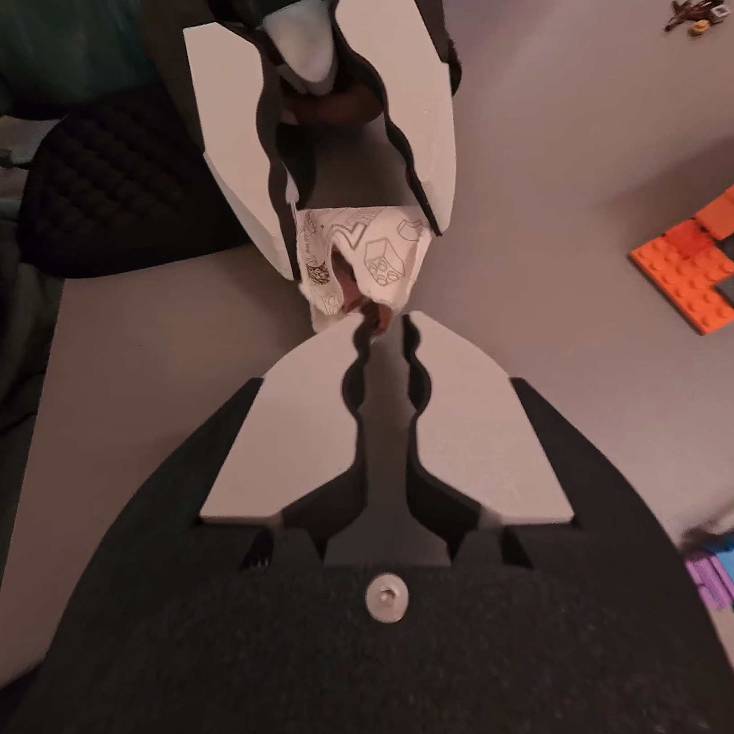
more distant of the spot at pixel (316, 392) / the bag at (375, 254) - the bag at (375, 254)
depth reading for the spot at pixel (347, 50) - 11.9 cm
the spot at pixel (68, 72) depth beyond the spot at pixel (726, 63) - 5.3 cm
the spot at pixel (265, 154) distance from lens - 13.0 cm
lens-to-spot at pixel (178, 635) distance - 5.0 cm
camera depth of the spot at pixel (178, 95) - 13.0 cm
